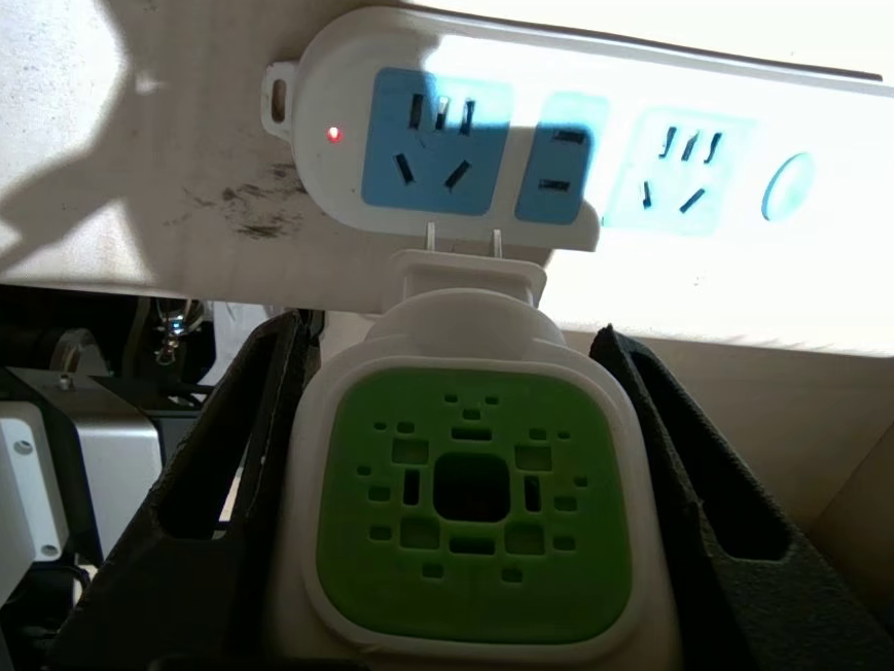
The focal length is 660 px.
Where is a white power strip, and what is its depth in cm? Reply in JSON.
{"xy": [584, 152], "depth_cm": 17.0}
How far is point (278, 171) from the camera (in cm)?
19.5
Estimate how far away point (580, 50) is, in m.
0.156
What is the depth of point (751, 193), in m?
0.180
